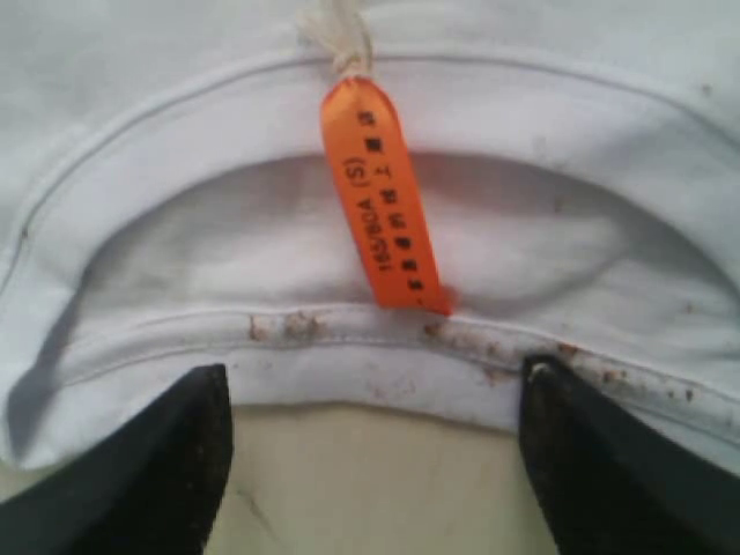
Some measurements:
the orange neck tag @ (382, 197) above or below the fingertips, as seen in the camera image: above
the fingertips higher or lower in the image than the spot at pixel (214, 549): higher
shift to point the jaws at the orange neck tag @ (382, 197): right by 1 mm, up by 45 mm
